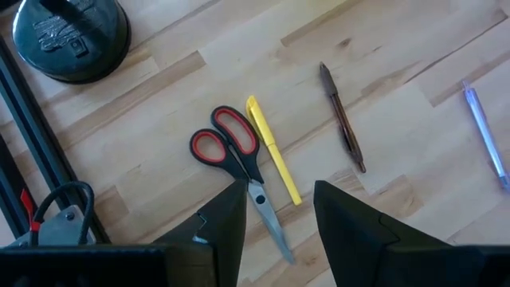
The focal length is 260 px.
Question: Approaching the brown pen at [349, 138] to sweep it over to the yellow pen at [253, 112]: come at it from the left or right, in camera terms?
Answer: right

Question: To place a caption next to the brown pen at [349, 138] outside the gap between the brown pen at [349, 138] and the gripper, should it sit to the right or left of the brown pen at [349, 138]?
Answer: right

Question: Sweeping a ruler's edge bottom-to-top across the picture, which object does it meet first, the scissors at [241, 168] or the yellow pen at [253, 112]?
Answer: the scissors

